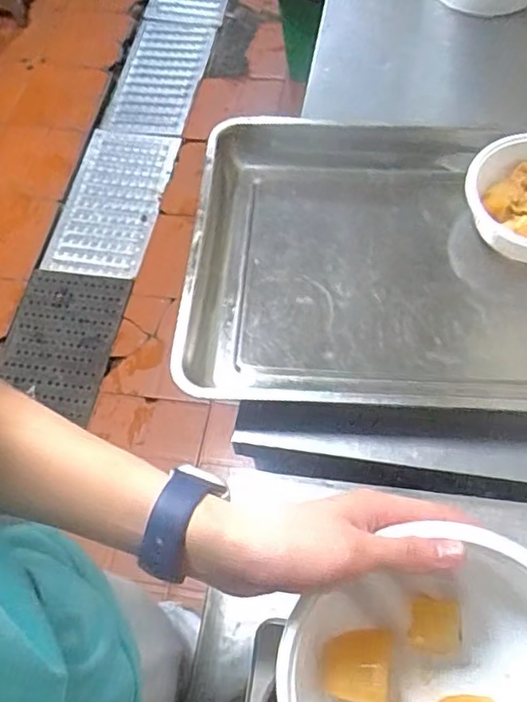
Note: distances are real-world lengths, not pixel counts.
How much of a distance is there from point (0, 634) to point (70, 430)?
0.11 meters

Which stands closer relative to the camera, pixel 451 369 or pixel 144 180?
pixel 451 369

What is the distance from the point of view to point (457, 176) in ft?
2.53

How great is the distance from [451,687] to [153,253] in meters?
1.66

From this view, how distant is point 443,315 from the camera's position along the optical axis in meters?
0.68

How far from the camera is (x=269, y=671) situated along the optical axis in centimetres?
38.1

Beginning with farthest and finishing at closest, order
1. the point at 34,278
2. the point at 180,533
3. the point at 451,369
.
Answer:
the point at 34,278, the point at 451,369, the point at 180,533

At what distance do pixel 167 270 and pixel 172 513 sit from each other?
153.3 centimetres

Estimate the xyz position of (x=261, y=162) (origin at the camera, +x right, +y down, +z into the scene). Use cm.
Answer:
(-0.2, -24.3, 79.5)

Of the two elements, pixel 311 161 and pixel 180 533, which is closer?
pixel 180 533

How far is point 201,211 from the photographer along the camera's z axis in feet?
2.30

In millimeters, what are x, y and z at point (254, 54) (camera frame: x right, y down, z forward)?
(-33, -1138, 2385)

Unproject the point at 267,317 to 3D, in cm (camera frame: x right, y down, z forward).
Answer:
(0.5, -3.7, 68.5)

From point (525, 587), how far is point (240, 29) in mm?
2572

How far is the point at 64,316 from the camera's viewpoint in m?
1.73

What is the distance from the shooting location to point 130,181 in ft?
6.69

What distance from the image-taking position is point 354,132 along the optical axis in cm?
79.1

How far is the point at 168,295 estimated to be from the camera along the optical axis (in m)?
1.73

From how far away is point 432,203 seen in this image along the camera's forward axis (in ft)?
2.47

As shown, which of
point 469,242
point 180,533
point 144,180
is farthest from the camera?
point 144,180

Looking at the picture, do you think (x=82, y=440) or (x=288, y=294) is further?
(x=288, y=294)

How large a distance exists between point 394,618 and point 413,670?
3.2cm

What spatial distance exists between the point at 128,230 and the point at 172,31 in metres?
1.19
